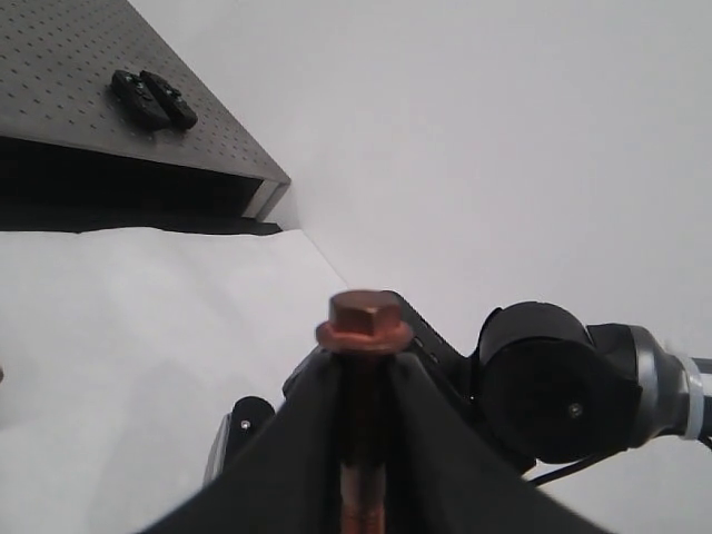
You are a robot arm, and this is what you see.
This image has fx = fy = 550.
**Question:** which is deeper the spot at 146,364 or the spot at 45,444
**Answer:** the spot at 146,364

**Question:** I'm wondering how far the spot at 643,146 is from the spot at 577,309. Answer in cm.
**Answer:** 20.0 cm

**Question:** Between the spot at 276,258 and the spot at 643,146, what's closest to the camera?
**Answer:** the spot at 643,146

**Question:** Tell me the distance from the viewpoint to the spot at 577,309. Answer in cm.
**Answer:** 65.7 cm

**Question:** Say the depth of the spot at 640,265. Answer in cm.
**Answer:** 62.3 cm

